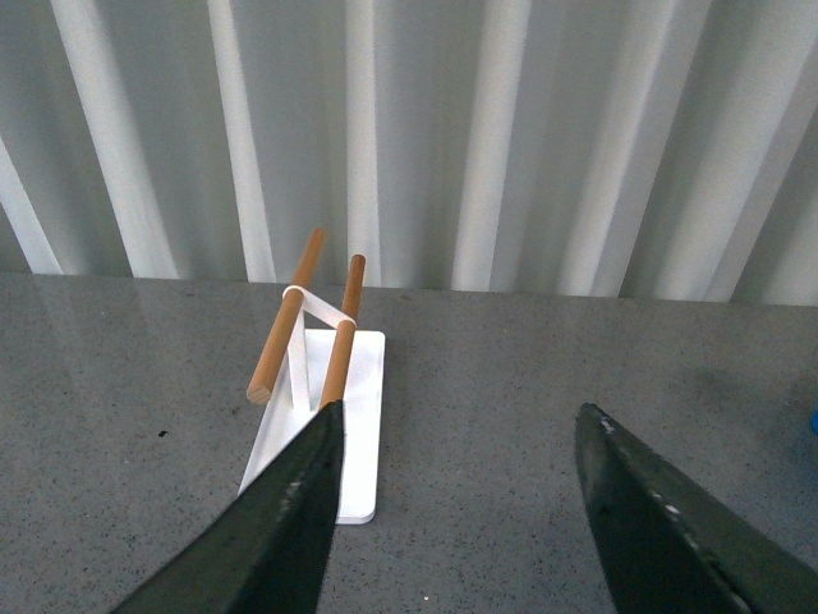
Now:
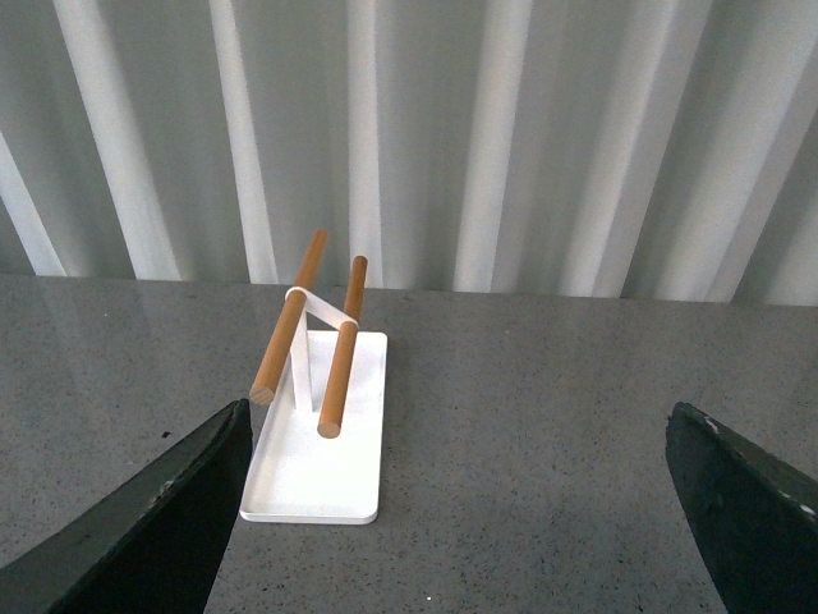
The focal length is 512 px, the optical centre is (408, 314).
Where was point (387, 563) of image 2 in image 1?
[385, 563]
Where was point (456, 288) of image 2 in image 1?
[455, 287]
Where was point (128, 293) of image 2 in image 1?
[125, 291]
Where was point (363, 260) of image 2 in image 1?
[361, 258]
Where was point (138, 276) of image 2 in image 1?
[135, 275]
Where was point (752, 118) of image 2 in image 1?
[750, 117]
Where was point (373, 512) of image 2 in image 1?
[371, 511]
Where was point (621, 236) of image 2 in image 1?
[620, 235]
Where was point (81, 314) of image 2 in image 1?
[78, 312]
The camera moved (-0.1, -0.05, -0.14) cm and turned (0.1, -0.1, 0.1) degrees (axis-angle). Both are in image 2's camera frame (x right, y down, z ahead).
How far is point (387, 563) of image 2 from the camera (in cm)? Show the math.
Match in image 1: (385, 563)
Lens distortion: small
With the camera's turn undone = (385, 563) rotated by (-0.1, 0.1, -0.1) degrees = (386, 564)
Parallax in x = 386 - 387 = -1 px, too small to triangulate
Depth: about 36.5 cm
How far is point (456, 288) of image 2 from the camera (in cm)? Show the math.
Match in image 1: (455, 287)
Lens distortion: small
With the camera's turn undone = (455, 287) rotated by (-0.1, 0.1, -0.1) degrees = (456, 288)
Parallax in x = 456 - 456 = 0 px, too small to triangulate
Depth: about 72.6 cm
